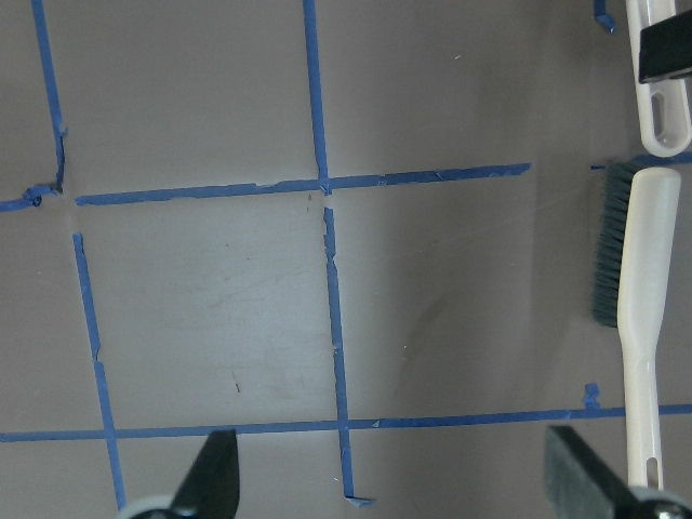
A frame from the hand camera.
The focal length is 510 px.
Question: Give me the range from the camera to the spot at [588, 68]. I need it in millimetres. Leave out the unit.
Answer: 434

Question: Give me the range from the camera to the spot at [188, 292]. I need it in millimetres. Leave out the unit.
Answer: 491

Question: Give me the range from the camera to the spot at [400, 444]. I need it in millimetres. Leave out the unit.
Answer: 515

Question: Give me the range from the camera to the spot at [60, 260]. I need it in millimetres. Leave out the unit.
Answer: 489

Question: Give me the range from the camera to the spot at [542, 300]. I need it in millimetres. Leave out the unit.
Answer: 479

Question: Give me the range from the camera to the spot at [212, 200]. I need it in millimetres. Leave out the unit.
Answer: 471

